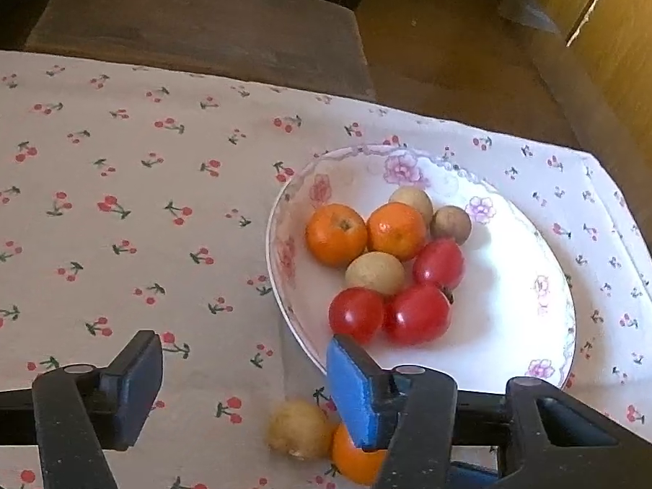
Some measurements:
Q: Estimate how far the white flowered plate seen at (511, 327) lies from the orange seen at (335, 229) in the physical scene. A rough figure will do. Reply in plain English.
A: I get 5 in.
Q: Confirm or deny: the orange seen at (335, 229) is wider than 0.53 in. Yes or no?
A: Yes
